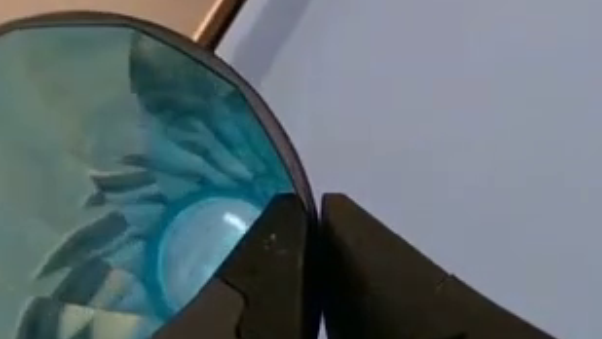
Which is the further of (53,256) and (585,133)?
(585,133)

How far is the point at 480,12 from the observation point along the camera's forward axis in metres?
0.298

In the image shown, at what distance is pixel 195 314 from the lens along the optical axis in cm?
6.7

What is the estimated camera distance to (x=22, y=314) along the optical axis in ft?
0.461

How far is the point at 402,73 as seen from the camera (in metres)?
0.298

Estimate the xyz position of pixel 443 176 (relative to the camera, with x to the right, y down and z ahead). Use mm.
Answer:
(63, 3, 289)

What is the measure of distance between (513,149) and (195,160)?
0.603 ft

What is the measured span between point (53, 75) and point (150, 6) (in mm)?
1208

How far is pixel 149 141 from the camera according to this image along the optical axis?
0.469 feet

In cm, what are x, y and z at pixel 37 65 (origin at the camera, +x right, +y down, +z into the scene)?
(-5.5, -2.2, 12.7)

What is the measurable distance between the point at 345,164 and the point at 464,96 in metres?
0.062

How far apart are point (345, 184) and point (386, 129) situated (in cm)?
3.1

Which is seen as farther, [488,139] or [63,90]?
[488,139]

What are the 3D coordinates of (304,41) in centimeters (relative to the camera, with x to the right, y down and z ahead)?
(0.1, -6.2, 30.5)

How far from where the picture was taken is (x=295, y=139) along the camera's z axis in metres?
0.299

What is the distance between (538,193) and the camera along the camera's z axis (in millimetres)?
284

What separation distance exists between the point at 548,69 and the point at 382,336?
252 mm

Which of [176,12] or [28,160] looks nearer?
[28,160]

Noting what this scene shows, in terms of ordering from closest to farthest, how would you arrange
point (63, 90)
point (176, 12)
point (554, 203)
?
point (63, 90)
point (554, 203)
point (176, 12)

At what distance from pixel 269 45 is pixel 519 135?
0.120 meters

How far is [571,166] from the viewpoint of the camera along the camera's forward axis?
284 millimetres

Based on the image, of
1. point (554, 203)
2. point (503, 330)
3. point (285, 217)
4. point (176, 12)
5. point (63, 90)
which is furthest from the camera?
point (176, 12)

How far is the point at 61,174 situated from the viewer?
0.141 metres
